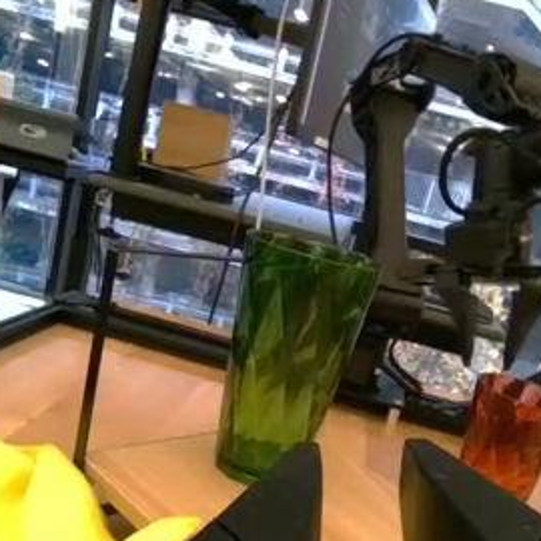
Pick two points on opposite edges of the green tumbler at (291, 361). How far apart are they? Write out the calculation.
Actual span ~ 7.4 cm
Edge pixels: (232, 353), (343, 369)
Span in pixels = sqrt((343 - 232)**2 + (369 - 353)**2) = 112 px
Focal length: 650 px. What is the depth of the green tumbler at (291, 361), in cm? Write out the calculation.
Depth = focal length * actual span / span in pixels = 650 * 7.4 / 112 = 42.9 cm
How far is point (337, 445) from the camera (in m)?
0.596
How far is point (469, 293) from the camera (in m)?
0.597
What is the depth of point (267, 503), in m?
0.078
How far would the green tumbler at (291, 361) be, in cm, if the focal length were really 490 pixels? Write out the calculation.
Depth = focal length * actual span / span in pixels = 490 * 7.4 / 112 = 32.4 cm
